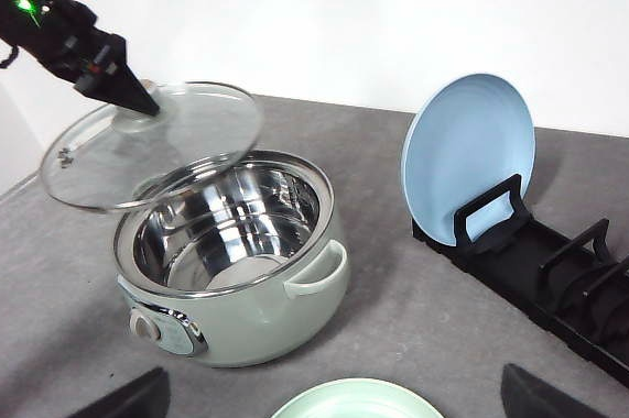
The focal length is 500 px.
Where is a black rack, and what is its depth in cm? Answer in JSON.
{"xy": [608, 312], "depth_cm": 50.7}
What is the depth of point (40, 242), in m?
0.77
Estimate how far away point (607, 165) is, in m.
0.71
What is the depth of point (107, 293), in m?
0.67
